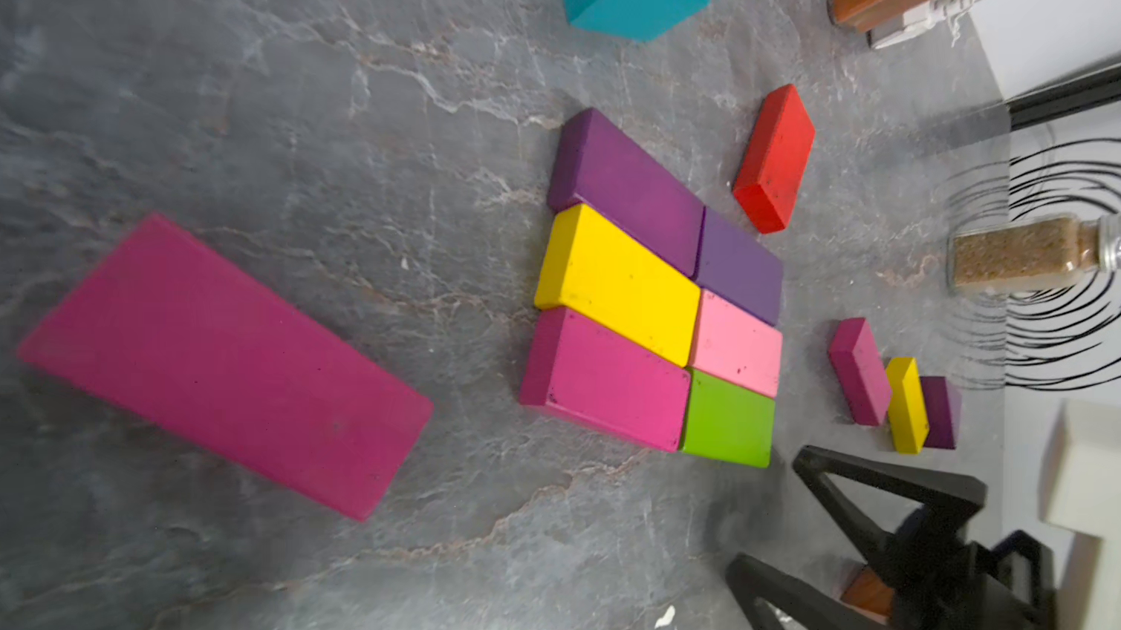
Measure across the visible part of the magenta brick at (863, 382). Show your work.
Actual span ≈ 6.6 cm
Opposite edges: (843, 321), (878, 425)
Span in pixels = √((878 − 843)² + (425 − 321)²) = 110 px
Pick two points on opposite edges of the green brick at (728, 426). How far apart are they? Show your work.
Actual span ≈ 2.9 cm
Opposite edges: (722, 460), (736, 386)
Span in pixels = √((736 − 722)² + (460 − 386)²) = 75 px
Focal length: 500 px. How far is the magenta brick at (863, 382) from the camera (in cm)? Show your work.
Distance from the camera = focal length × actual span / span in pixels = 500 × 6.6 / 110 = 30.0 cm
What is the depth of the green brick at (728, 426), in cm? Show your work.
Distance from the camera = focal length × actual span / span in pixels = 500 × 2.9 / 75 = 19.3 cm
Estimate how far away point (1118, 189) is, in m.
0.632
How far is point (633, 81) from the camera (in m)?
0.185
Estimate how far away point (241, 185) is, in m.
0.105
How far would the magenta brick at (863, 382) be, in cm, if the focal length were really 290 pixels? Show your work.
Distance from the camera = focal length × actual span / span in pixels = 290 × 6.6 / 110 = 17.4 cm
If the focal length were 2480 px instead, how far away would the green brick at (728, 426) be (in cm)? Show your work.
Distance from the camera = focal length × actual span / span in pixels = 2480 × 2.9 / 75 = 95.9 cm
